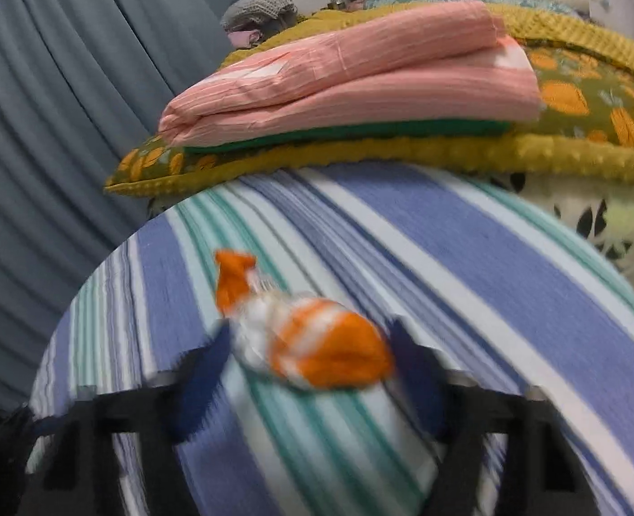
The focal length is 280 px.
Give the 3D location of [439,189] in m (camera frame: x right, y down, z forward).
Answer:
(0.085, -0.047, 0.174)

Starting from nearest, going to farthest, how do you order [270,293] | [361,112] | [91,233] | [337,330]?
[337,330]
[270,293]
[361,112]
[91,233]

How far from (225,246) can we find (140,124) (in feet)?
4.235

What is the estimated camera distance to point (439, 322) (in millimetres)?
125

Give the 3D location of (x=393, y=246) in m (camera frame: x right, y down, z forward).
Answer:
(0.045, -0.007, 0.160)

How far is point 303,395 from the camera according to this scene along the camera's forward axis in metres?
0.125

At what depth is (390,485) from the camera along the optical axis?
8.6cm

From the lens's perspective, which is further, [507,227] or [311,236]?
[311,236]

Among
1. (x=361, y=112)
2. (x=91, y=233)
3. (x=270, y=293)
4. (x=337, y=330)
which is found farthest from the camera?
(x=91, y=233)

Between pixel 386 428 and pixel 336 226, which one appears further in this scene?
pixel 336 226

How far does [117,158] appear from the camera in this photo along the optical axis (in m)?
0.987

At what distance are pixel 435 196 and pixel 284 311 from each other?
12.7 cm

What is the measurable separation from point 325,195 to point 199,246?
0.379ft

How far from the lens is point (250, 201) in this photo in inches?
9.29

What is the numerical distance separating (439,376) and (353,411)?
56 mm

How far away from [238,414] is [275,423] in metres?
0.023

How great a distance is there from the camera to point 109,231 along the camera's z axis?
3.186 ft

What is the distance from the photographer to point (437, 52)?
12.6 cm

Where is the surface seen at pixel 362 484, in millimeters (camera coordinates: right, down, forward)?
(21, 99, 90)

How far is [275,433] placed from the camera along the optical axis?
11.7cm

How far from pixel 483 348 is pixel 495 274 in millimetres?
42

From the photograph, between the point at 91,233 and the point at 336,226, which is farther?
the point at 91,233

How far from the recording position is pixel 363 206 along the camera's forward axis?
187 mm
